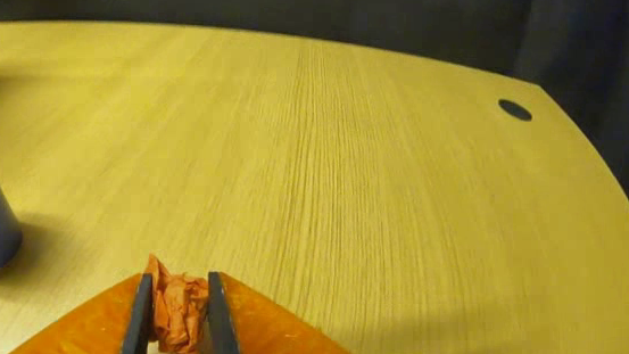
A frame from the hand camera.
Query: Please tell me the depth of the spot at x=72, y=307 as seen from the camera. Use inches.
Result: About 6.0 in from the camera.
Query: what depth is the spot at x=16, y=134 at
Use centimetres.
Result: Around 24.9 cm.
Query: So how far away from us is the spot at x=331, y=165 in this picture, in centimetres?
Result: About 30.0 cm.
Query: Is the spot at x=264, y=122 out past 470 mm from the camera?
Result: No
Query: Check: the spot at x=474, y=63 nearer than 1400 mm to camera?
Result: Yes
